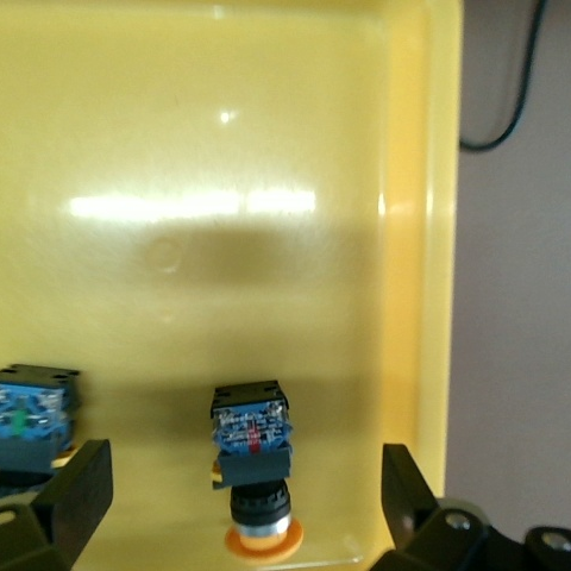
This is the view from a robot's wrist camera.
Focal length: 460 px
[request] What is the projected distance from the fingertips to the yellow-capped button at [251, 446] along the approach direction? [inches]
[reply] 1.6 inches
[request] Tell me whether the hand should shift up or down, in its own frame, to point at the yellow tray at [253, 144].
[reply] up
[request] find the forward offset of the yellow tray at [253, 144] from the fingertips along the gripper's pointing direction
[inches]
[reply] 2.8 inches
